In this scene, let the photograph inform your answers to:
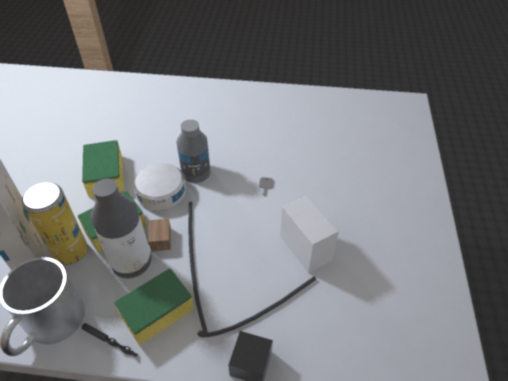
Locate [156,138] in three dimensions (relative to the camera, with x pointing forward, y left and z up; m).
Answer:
(0.888, 0.188, 0.101)

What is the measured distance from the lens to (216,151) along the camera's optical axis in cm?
86.4

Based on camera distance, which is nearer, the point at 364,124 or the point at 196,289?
the point at 196,289

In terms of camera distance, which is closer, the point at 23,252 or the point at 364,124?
the point at 23,252

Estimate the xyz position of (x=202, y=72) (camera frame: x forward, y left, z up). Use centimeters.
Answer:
(218.1, 24.4, 56.1)

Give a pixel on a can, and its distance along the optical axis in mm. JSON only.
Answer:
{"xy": [55, 222], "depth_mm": 621}

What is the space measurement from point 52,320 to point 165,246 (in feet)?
0.63

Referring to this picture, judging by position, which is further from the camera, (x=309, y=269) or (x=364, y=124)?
(x=364, y=124)

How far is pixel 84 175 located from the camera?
764 mm

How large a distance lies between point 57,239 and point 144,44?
191.7 cm

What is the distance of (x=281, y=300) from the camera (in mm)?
648

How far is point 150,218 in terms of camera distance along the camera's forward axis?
75.5 centimetres

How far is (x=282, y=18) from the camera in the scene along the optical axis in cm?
253.0

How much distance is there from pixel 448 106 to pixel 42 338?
1.89 metres

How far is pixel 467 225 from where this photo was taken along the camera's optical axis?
5.150ft

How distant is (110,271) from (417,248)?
1.549 feet

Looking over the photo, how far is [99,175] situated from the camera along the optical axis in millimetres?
766

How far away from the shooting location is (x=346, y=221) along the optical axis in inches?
29.61
